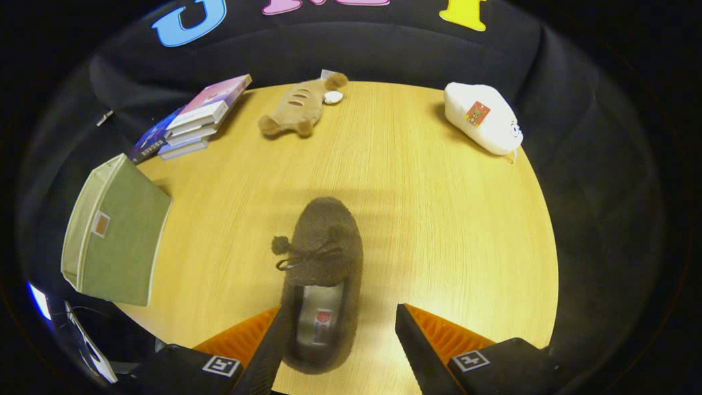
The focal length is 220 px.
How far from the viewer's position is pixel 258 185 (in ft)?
1.22

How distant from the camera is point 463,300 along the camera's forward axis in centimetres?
23.5

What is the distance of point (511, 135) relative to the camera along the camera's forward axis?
31.7 centimetres

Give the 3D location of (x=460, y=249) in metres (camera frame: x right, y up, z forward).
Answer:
(0.156, -0.080, 0.277)

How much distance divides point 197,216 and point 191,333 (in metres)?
0.25

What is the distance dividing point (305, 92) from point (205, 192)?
32.7 cm

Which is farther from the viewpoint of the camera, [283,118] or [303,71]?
[303,71]

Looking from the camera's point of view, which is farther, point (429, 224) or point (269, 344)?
point (429, 224)

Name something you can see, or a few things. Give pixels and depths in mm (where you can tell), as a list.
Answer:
- white pouch (482, 118): 311 mm
- tan plush toy (300, 108): 411 mm
- green fabric storage box (115, 232)
- round wooden table (445, 229): 297 mm
- brown fuzzy slipper (323, 269): 208 mm

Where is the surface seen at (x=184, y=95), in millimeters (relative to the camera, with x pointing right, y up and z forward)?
(-726, 565, 671)

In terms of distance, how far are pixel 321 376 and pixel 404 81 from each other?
852mm

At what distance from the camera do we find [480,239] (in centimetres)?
28.4

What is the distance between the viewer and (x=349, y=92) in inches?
21.31

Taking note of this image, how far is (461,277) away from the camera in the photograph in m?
0.25

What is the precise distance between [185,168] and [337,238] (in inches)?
17.89

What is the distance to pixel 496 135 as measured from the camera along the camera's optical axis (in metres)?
0.33

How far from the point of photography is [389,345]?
209 millimetres

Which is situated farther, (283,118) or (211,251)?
(283,118)
